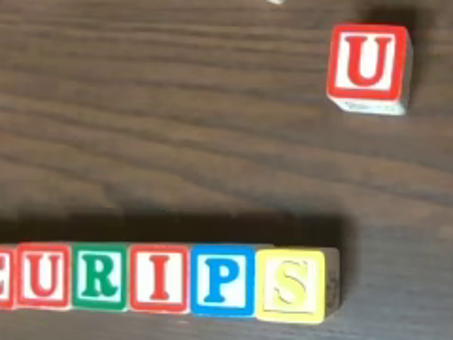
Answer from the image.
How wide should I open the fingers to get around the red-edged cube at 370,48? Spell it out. three centimetres
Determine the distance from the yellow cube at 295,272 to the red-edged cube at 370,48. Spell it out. ten centimetres
